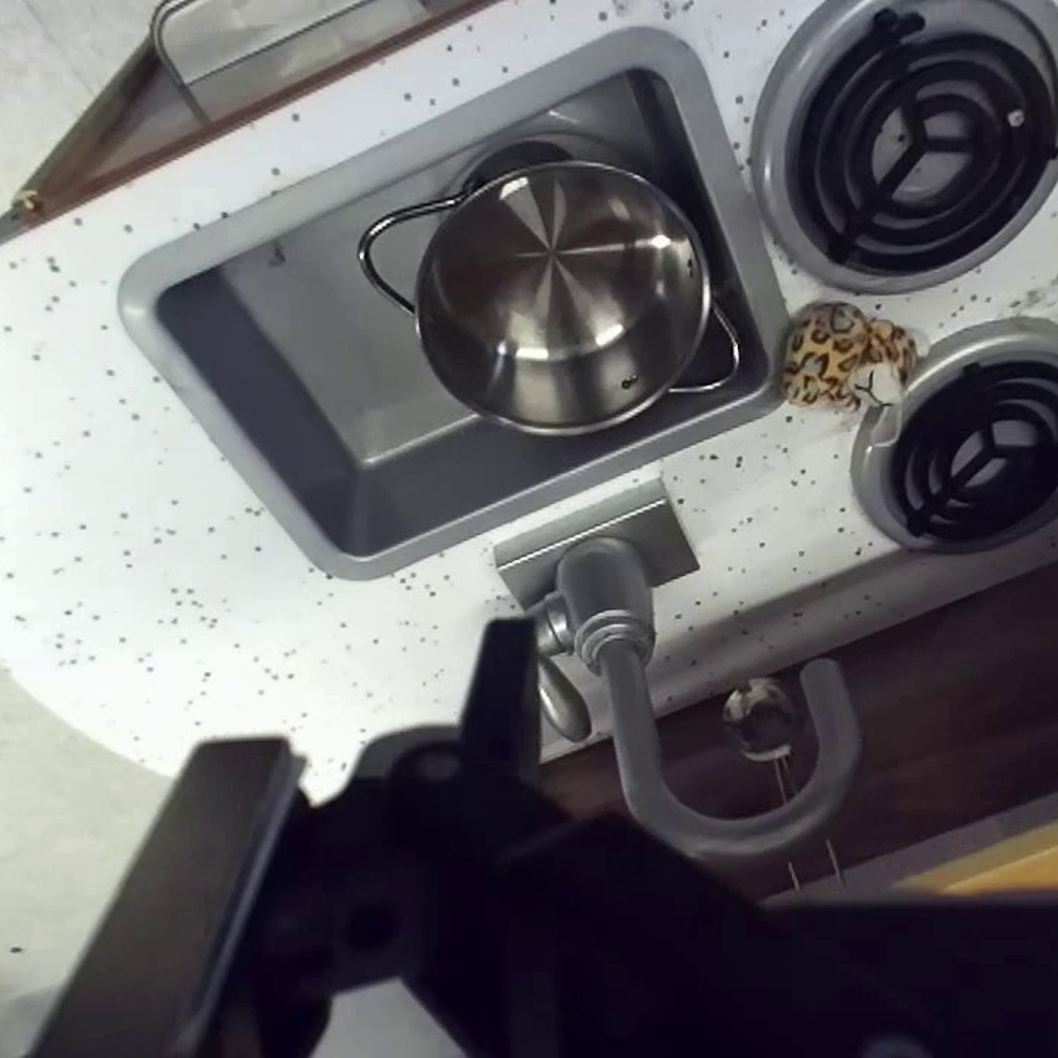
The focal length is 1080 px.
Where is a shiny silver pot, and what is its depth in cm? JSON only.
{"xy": [565, 294], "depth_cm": 48.9}
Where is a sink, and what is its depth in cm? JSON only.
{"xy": [300, 359], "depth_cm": 53.9}
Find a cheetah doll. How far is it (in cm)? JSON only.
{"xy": [835, 359], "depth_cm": 47.8}
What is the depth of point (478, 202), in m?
0.45
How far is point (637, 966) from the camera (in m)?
0.08
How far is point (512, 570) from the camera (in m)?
0.55
